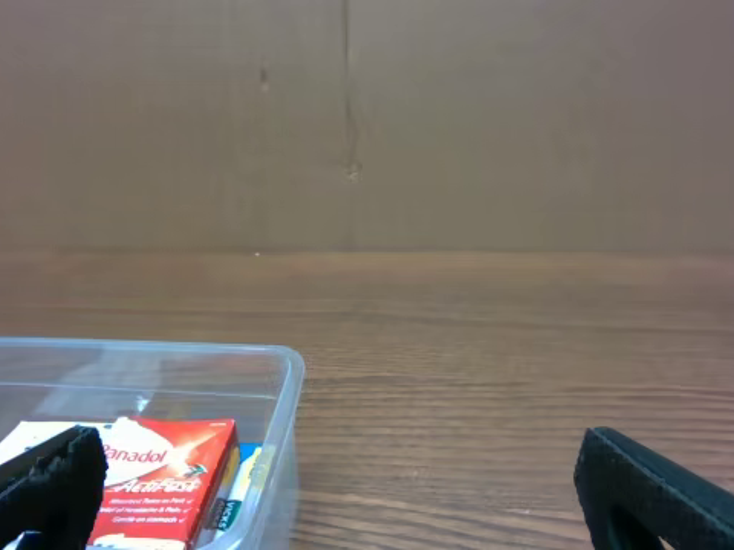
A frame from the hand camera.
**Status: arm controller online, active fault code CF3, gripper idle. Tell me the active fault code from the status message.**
The code is CF3.

**Which is farther from the spot the photo was taken from, the brown wall located at (338, 124) or point (199, 382)?**
brown wall located at (338, 124)

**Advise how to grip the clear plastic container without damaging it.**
Grip the rim gently, without squeezing hard.

**What distance is point (103, 211) from the camera at (mm)?**
665

**What's the 3D distance the brown wall located at (338, 124) to point (146, 287) (mm)?**
303

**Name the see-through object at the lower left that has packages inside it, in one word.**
Container

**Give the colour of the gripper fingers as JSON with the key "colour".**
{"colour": "black"}

**Which is nearer to the camera, would you say: point (17, 188) or point (488, 399)?**
point (488, 399)

